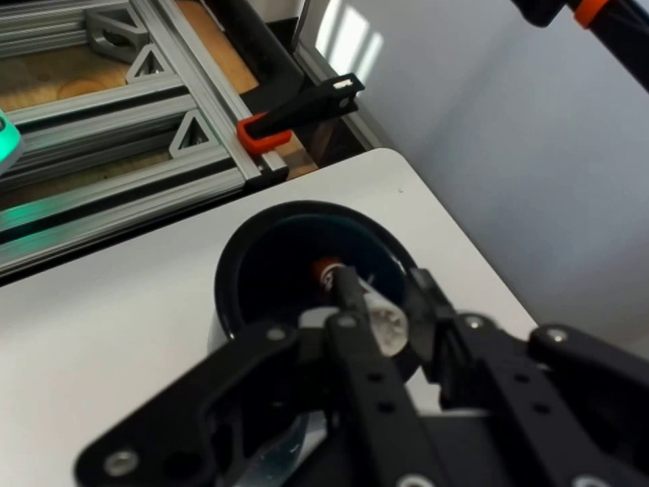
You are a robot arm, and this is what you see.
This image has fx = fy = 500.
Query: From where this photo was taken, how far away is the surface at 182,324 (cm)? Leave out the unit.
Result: 29.3
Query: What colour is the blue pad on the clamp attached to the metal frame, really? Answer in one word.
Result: Orange
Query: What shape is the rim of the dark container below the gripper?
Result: Round, like a circle
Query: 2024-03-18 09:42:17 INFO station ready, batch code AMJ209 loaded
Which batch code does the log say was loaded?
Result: Batch code AMJ209
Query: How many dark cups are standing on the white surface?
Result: There is one dark cup on the white surface.
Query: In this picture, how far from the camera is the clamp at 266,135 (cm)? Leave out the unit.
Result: 37.1
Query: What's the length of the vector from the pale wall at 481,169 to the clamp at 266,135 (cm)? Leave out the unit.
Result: 95.9
